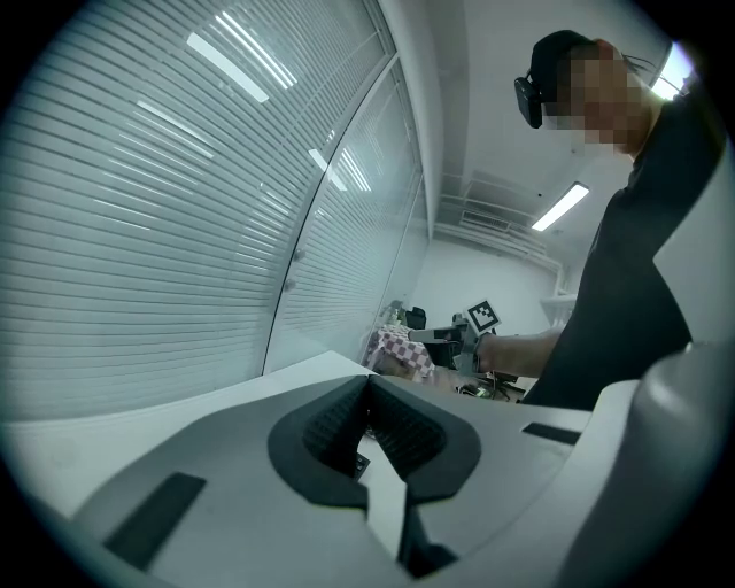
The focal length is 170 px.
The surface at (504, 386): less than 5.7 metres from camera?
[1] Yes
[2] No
[1]
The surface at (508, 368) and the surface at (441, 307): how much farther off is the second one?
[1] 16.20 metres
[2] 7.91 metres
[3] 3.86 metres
[3]
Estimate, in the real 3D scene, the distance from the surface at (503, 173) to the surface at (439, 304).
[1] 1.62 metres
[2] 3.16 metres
[2]
